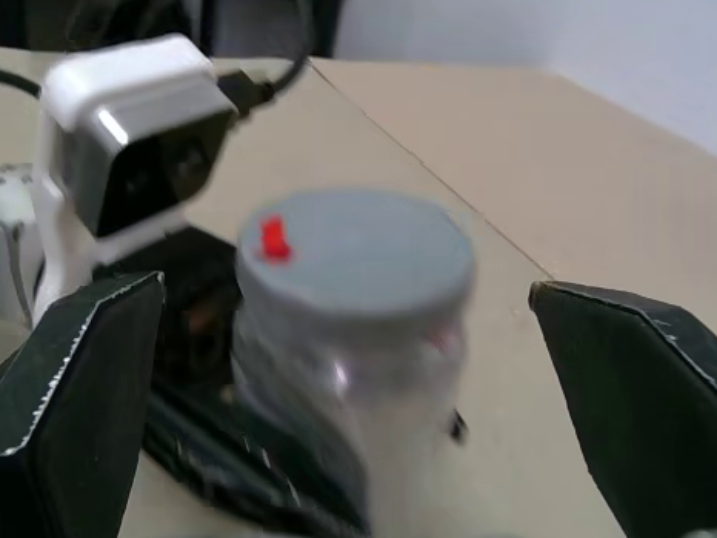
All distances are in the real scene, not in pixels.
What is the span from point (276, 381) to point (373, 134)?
18.25 inches

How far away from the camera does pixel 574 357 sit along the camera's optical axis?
0.095 m

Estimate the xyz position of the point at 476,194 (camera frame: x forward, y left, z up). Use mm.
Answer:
(493, -93, 60)

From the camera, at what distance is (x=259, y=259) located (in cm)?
11.8

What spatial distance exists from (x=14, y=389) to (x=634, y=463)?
0.245ft

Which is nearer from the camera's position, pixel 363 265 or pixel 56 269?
pixel 363 265

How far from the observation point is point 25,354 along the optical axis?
0.065m

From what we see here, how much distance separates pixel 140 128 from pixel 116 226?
3.3 centimetres

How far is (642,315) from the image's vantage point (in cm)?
7.9

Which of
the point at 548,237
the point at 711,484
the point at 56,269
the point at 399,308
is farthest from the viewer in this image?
the point at 548,237

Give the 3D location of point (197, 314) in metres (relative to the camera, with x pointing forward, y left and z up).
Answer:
(0.165, 0.044, -0.013)

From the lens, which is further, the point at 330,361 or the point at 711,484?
the point at 330,361

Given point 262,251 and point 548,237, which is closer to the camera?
point 262,251

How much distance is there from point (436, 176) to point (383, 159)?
47 millimetres

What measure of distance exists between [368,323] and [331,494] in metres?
0.044

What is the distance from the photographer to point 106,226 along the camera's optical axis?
15.3cm

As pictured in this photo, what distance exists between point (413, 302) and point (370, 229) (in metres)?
0.023

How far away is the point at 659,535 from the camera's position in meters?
0.077

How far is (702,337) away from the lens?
0.075 m

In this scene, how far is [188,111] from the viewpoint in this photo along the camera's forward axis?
0.146 m

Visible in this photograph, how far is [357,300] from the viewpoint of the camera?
0.108 metres

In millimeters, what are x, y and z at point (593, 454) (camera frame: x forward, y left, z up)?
(91, -33, -26)

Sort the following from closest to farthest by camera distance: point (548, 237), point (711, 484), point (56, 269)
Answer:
point (711, 484) → point (56, 269) → point (548, 237)
